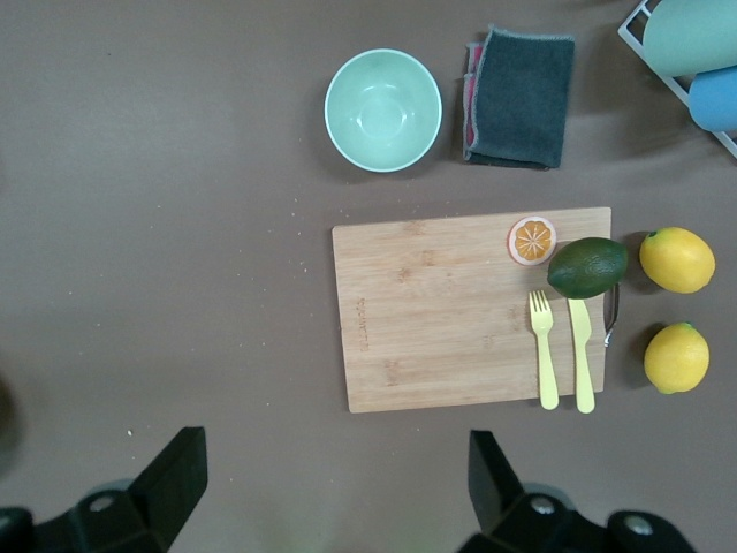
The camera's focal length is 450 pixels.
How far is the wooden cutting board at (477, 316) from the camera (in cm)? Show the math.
Actual size: about 23.7 cm
Opposite edges: (470, 217), (484, 401)
Size in pixels = sqrt((484 - 470)^2 + (401 - 217)^2) = 185 px
Depth = focal length * actual size / size in pixels = 450 * 23.7 / 185 = 57.6 cm
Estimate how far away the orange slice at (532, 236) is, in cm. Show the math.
Actual size: about 5.6 cm
Opposite edges: (532, 217), (532, 264)
Size in pixels = 264 - 217 = 47 px
Depth = focal length * actual size / size in pixels = 450 * 5.6 / 47 = 53.6 cm
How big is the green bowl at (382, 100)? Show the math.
Actual size: about 12.0 cm
Opposite edges: (383, 48), (383, 171)
Size in pixels = 171 - 48 = 123 px
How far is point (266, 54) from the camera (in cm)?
49.2
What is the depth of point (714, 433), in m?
0.601
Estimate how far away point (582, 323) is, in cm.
54.7
